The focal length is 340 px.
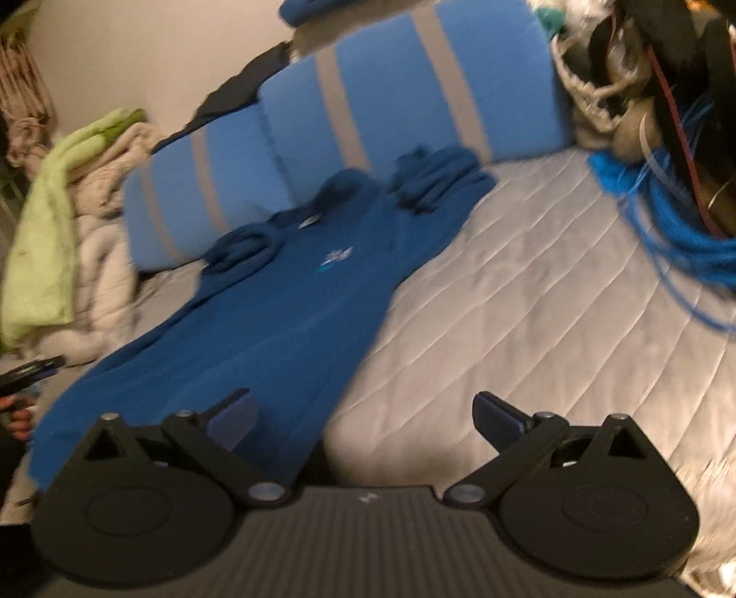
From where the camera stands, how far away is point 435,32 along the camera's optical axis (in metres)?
0.421

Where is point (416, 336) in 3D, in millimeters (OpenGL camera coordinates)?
(48, -23, -322)

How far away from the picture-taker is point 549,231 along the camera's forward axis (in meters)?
0.349

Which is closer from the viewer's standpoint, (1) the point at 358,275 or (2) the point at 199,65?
(1) the point at 358,275

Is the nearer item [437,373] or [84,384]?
[437,373]

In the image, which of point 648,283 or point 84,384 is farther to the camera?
point 84,384

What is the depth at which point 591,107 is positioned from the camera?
0.356m

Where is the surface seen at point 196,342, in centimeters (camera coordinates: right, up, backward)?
(-26.3, -4.7, -48.2)

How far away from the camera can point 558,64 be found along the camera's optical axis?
36.7cm

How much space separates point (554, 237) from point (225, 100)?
29.88 inches

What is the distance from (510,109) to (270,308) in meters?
0.491

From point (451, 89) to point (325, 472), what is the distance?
1.846ft

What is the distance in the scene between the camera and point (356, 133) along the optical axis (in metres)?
0.558

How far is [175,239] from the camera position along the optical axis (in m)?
0.799

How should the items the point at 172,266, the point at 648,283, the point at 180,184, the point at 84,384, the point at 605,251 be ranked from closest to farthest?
the point at 648,283 → the point at 605,251 → the point at 84,384 → the point at 180,184 → the point at 172,266

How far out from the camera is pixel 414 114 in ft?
1.660

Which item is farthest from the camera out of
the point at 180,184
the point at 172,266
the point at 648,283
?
the point at 172,266

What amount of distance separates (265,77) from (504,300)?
66.8cm

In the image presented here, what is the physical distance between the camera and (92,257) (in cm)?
72.0

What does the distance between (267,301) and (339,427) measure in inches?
10.69

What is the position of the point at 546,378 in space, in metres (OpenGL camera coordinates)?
(0.137, -0.051, -0.232)

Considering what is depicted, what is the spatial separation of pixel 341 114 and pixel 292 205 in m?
0.234

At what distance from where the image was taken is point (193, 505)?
47mm
